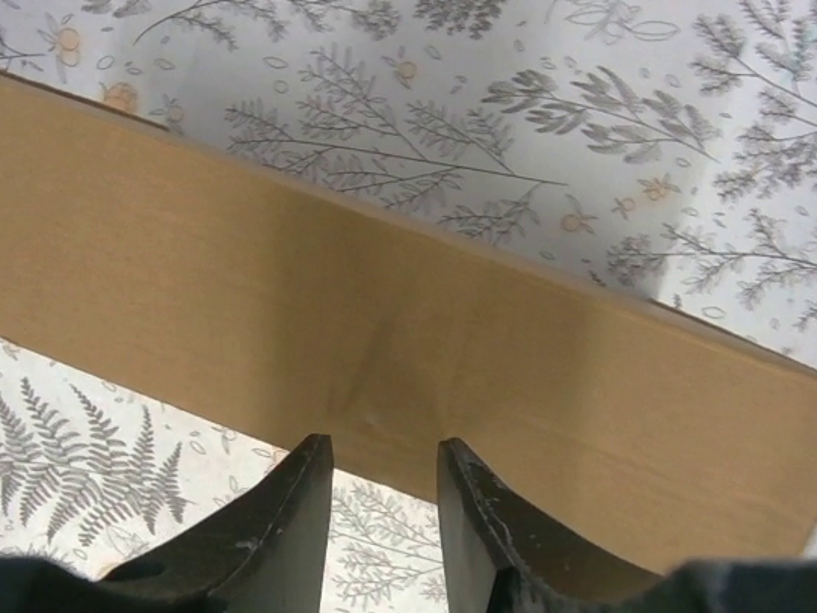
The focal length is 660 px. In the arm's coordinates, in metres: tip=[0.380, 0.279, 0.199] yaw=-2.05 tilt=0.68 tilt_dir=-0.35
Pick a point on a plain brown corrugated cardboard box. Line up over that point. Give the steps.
Plain brown corrugated cardboard box: at (195, 289)
Going straight down, the gripper lands at: (386, 440)
Error right in the picture ~ -0.044 m
Error up in the picture ~ 0.036 m
Picture right, in the arm's axes = (cos(yaw), sin(yaw)) = (cos(-2.05), sin(-2.05)) = (-0.461, -0.887)
Picture up, in the arm's axes = (-sin(yaw), cos(yaw)) = (0.887, -0.461)
Move = error right * picture right + error up * picture up = -0.044 * (-0.461, -0.887) + 0.036 * (0.887, -0.461) = (0.052, 0.022) m
Goal = tip + move = (0.380, 0.279) + (0.052, 0.022) = (0.432, 0.301) m
Distance to move = sqrt(0.052**2 + 0.022**2) = 0.056 m
Already lined up (within 0.02 m)? 0.056 >= 0.02, so no
